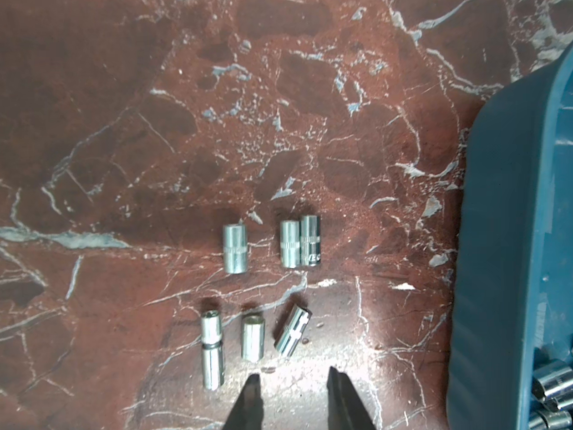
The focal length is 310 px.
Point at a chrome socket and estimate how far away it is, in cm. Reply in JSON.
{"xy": [298, 319], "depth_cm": 16.9}
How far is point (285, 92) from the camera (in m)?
0.172
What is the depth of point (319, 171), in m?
0.177
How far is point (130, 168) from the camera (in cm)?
16.0
